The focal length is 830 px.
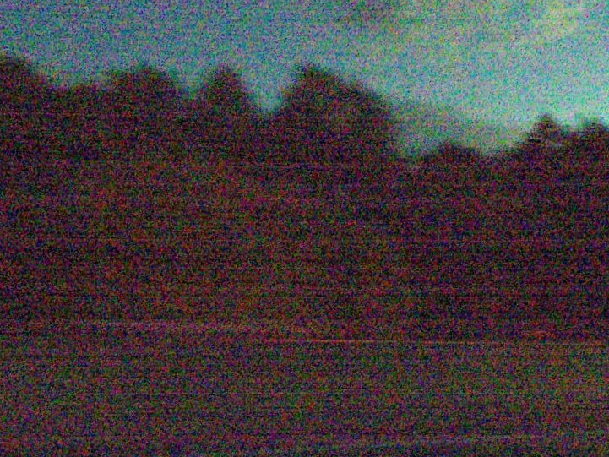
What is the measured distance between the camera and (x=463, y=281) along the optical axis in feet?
227

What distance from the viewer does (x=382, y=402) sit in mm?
11303

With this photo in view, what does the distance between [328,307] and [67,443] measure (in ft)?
104

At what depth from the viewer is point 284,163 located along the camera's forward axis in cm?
6080

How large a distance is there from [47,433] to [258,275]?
83.9ft

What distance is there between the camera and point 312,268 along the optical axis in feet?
131

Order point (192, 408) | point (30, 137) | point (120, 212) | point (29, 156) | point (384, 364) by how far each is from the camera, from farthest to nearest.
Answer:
1. point (29, 156)
2. point (30, 137)
3. point (120, 212)
4. point (384, 364)
5. point (192, 408)

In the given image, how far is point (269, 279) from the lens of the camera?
34883 millimetres

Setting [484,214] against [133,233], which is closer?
[133,233]

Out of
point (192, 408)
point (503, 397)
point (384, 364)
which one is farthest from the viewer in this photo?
point (503, 397)

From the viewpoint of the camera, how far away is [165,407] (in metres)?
9.99

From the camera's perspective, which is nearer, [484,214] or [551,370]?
[551,370]

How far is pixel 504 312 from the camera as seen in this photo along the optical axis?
2772 inches

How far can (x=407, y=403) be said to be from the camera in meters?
11.5

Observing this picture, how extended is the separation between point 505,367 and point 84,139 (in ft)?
147

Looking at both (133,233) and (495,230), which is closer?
(133,233)

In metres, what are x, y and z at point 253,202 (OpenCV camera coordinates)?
(-2.25, -1.09, 39.08)

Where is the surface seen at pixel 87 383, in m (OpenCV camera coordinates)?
(-2.47, 1.72, 9.62)

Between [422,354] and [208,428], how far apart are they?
3394mm

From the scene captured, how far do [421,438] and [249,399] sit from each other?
2.26m

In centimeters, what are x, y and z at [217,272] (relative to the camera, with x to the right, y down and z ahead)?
(-425, 215, 4183)

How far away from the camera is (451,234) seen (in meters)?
61.2

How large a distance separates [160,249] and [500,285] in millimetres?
41481
